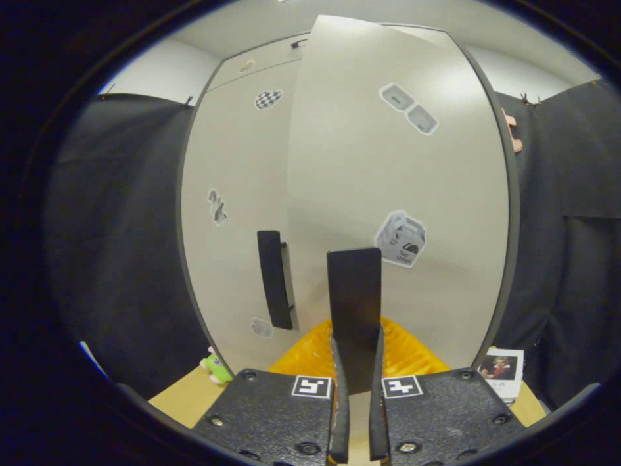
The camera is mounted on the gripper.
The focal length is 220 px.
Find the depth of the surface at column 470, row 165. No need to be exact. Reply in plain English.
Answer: The camera is 162 millimetres from the surface at column 470, row 165.
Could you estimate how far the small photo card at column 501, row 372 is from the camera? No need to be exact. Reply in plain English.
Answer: Maybe 263 millimetres.
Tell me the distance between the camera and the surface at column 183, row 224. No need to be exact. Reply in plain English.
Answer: Roughly 363 millimetres from the viewpoint.
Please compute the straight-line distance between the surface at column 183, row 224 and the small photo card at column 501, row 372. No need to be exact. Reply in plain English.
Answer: Around 890 millimetres, point to point.
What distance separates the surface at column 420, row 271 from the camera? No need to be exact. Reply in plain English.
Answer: Roughly 178 millimetres from the viewpoint.
